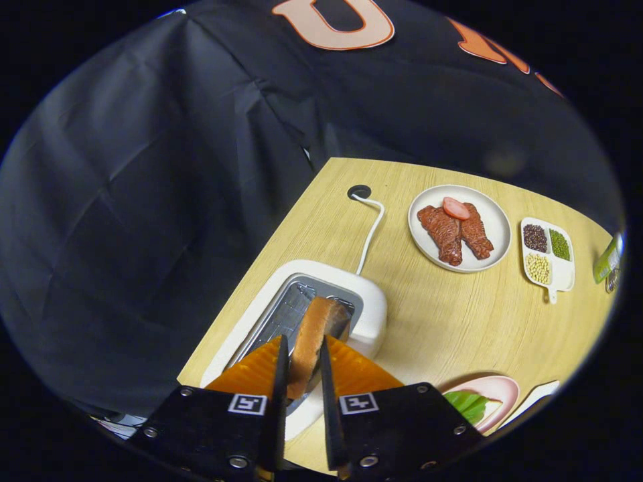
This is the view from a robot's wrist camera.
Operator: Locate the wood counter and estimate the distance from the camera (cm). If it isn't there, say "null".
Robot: [446, 322], 27.8 cm
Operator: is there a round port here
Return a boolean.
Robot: true
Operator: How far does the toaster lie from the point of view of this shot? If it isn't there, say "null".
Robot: about 16.9 cm
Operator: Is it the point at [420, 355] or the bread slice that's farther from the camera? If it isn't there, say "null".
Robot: the point at [420, 355]
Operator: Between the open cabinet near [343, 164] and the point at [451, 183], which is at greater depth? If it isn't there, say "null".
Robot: null
